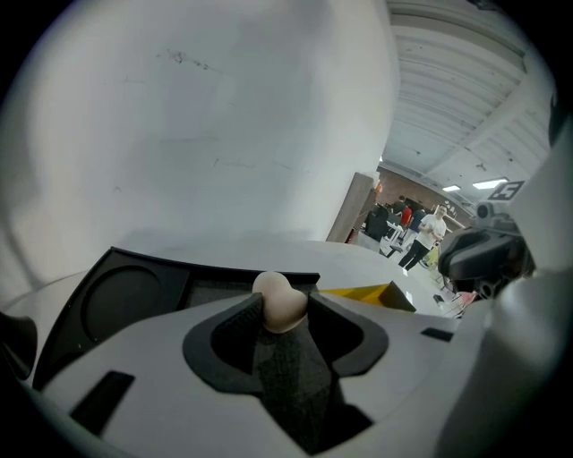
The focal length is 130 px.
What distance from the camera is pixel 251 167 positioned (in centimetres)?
26.8

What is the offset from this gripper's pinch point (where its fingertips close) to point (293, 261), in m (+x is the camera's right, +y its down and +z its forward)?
(0.009, 0.022, 0.185)

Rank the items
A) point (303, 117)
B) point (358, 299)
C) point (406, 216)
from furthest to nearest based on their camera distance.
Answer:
1. point (406, 216)
2. point (303, 117)
3. point (358, 299)

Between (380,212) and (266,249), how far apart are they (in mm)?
1901

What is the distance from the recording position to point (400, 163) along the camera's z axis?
356.8cm

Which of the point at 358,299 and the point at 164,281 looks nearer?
the point at 164,281

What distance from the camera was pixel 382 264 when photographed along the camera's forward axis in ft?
1.318

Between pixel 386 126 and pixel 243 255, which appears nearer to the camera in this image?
pixel 243 255

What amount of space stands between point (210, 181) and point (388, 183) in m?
5.689

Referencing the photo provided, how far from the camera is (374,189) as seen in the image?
827mm

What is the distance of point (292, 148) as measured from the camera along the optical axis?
1.064 ft

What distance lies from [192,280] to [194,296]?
0.017 metres

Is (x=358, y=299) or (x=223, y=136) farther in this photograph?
(x=358, y=299)

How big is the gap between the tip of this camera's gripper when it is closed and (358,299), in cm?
19.6

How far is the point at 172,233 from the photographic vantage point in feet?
0.672

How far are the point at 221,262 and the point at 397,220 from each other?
3.922 meters

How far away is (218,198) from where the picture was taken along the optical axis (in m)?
0.248

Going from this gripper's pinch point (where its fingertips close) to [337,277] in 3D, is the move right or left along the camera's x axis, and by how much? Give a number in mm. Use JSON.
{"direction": "right", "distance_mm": 110}

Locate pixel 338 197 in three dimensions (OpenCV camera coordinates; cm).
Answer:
(33.1, -19.0, 79.3)

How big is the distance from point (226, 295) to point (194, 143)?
22.0 centimetres

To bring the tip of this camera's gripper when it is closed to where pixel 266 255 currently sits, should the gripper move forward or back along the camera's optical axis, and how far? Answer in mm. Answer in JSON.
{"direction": "forward", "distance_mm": 180}

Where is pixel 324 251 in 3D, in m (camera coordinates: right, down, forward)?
(0.110, 0.068, 0.369)

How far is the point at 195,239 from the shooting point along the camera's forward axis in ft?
0.812

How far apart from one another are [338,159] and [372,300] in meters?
0.562

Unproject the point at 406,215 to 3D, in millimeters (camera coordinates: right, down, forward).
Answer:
(3442, -363, 3063)

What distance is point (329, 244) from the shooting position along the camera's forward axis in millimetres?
418

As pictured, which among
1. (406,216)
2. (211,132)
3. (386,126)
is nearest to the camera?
(211,132)
